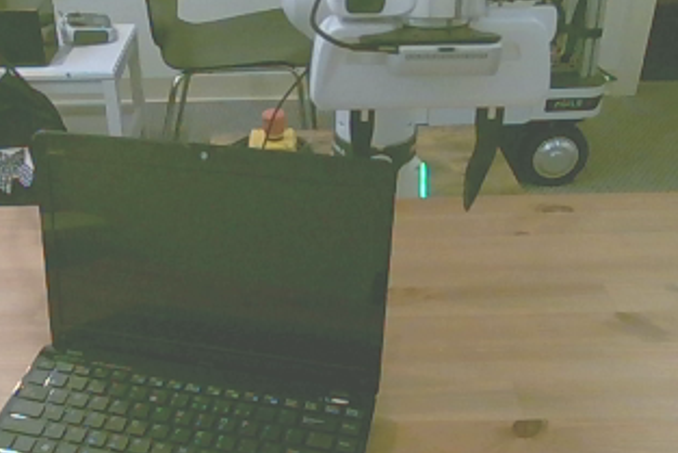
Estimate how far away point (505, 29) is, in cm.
67.5
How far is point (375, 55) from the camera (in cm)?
68.9
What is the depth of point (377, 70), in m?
0.692
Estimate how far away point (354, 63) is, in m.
0.691
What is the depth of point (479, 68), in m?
0.690
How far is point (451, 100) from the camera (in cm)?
70.3
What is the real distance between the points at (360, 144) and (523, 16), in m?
0.164
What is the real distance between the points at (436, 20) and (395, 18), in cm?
3.2
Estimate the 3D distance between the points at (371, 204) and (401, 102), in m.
0.097
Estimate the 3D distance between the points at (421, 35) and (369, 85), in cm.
5.8
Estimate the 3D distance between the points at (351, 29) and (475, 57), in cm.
10.6
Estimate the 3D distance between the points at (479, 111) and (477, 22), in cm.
7.6
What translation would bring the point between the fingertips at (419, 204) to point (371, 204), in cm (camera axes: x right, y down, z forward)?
-4.5, 0.1, -1.1
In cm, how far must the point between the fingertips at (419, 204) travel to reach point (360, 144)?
8.5
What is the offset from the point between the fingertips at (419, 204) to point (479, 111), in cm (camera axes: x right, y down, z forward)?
4.1, -7.5, -5.2
